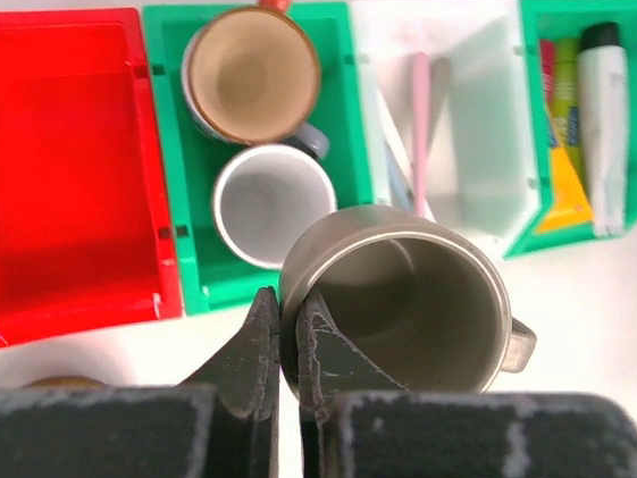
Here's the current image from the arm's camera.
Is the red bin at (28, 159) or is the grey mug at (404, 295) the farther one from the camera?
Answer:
The red bin.
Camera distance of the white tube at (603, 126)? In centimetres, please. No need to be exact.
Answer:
37 centimetres.
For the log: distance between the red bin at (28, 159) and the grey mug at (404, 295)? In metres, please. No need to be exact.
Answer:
0.27 metres.
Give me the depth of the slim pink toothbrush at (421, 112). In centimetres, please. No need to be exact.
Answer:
36 centimetres.
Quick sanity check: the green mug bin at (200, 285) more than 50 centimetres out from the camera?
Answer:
No.
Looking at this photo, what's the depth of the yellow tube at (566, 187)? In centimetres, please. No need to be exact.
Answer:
36 centimetres.
